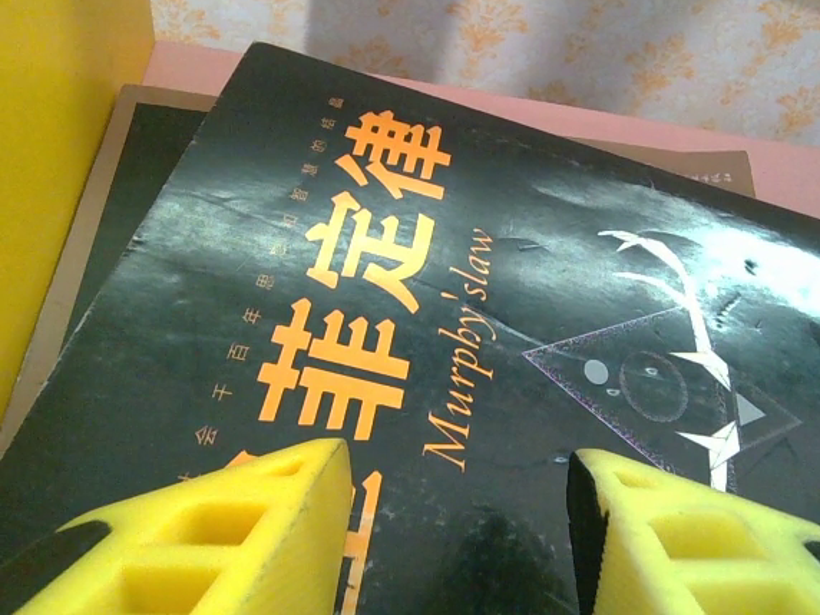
Q: If your eyes travel up the frame, which of the black book near x=473, y=314 or the brown book near x=122, y=164 is the final one they meet?
A: The brown book
Q: To drop the brown book near x=122, y=164 out of the shot soonest, which way should the camera pan, right or left?
A: Right
Q: If the arm reached for the image centre instead of the brown book near x=122, y=164, which way would it need to shift to reach the brown book near x=122, y=164, right or left?
A: Left
